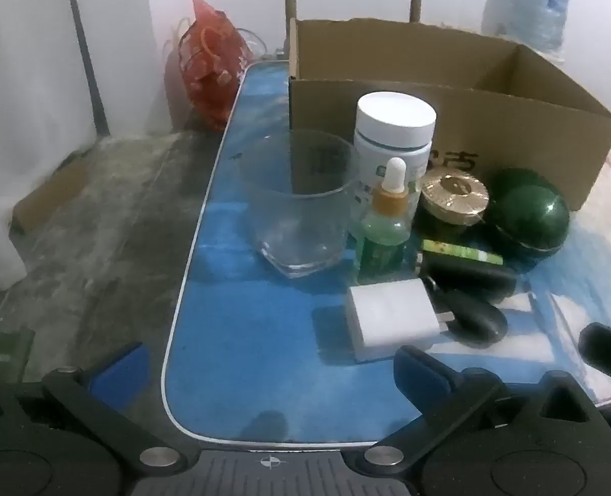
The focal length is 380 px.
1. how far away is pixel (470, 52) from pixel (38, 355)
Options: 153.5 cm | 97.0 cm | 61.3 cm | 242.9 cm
97.0 cm
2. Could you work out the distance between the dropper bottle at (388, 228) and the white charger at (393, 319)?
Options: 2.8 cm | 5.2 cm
5.2 cm
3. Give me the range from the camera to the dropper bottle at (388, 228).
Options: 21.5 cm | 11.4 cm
21.5 cm
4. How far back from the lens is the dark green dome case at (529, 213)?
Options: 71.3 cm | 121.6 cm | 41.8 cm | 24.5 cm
24.5 cm
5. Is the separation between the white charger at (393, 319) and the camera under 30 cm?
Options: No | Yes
Yes
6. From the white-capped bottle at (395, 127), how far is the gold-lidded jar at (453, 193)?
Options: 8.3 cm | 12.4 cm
8.3 cm
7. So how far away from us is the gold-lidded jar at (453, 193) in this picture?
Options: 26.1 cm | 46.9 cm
26.1 cm
